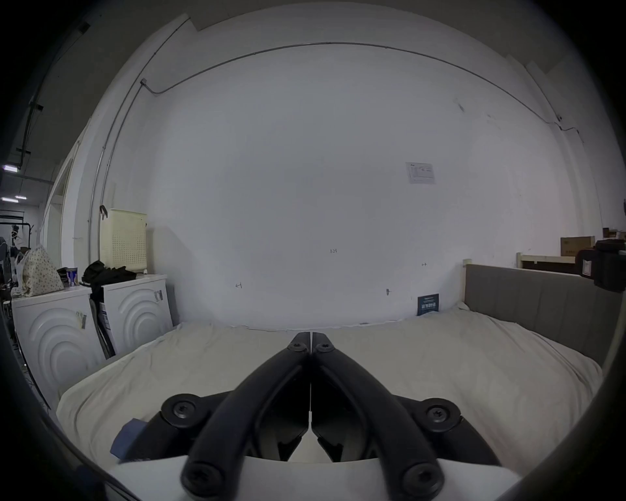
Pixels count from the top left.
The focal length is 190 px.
Guess how far pixel (380, 160) is from the lens. Tell me briefly.

111.8 cm from the camera.

Based on this photo, what's the distance between pixel (176, 378) and pixel (307, 122)? Tell me briefly.

Somewhere around 164.0 cm.

Between pixel (361, 318) and pixel (176, 378), what's closest to the camera? Tell me briefly.

Pixel (176, 378) is closest.

